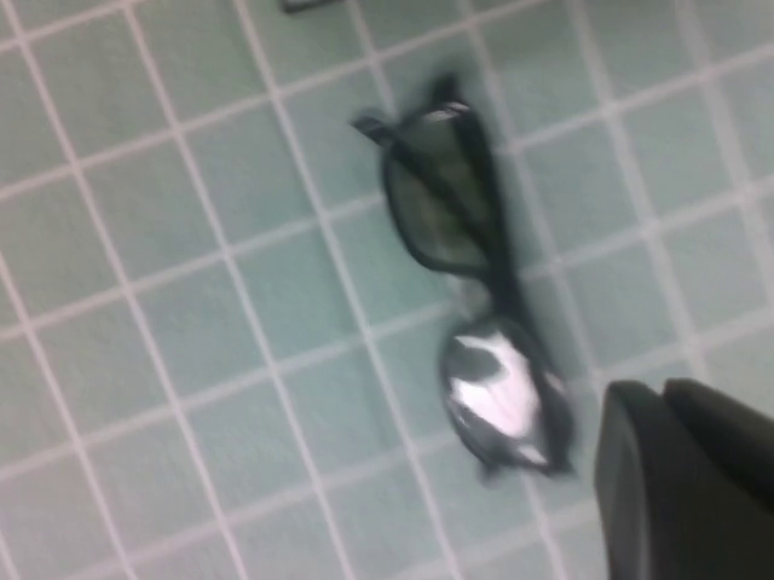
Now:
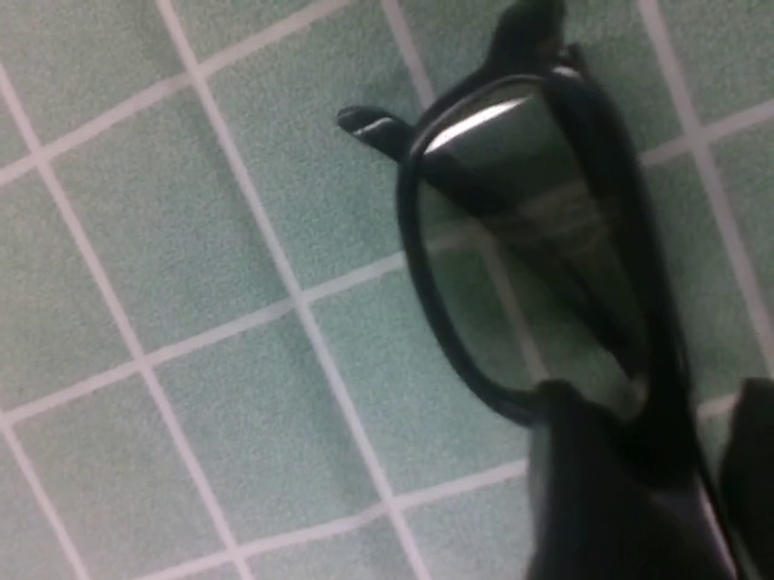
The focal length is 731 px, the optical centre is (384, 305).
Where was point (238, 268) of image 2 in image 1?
[289, 200]
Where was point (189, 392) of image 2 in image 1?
[254, 271]
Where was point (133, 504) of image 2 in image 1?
[211, 341]
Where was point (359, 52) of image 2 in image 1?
[364, 90]
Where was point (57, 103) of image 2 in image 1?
[189, 102]
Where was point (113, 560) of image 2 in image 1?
[194, 379]
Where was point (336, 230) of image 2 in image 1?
[346, 180]
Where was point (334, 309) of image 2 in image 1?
[342, 224]
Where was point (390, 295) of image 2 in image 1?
[373, 216]
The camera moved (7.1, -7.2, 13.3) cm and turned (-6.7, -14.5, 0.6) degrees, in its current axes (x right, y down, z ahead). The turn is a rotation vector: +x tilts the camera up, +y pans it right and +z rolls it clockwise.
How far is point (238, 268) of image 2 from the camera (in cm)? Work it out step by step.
In image 1: (289, 200)
Lens distortion: small
With the camera's turn undone = (289, 200) rotated by (6.7, 14.5, -0.6) degrees = (474, 111)
Disparity in x = 474 − 238 = 236 px
Pixels from centre = 474 − 384 = 90 px
Depth = (focal length × move right − pixels from centre × move ahead) / disparity = (731 × 7.1 − 90 × 13.3) / 236 = (5190.1 − 1197) / 236 = 3993.1 / 236 = 16.9 cm
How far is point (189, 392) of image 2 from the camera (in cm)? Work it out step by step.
In image 1: (254, 271)
Lens distortion: small
With the camera's turn undone = (254, 271) rotated by (6.7, 14.5, -0.6) degrees = (439, 185)
Disparity in x = 439 − 189 = 250 px
Pixels from centre = 439 − 384 = 55 px
Depth = (focal length × move right − pixels from centre × move ahead) / disparity = (731 × 7.1 − 55 × 13.3) / 250 = (5190.1 − 731.5) / 250 = 4458.6 / 250 = 17.8 cm
